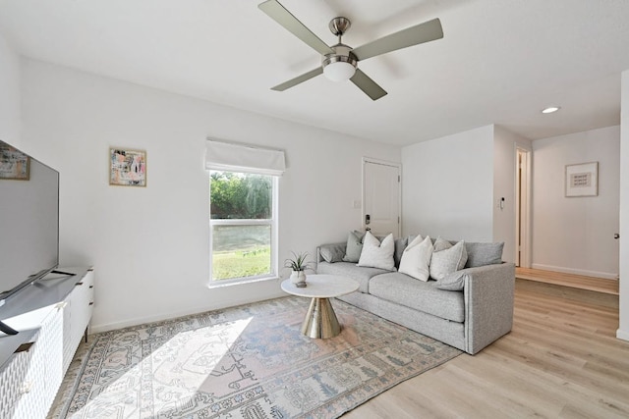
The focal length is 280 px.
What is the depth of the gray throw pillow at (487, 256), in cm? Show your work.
Endpoints: (467, 254), (502, 254)
Real size ≈ 34.4 cm
Size in the image = 502 - 467 = 35 px
Depth = focal length · real size / size in the image = 280 · 34.4 / 35 = 275.2 cm
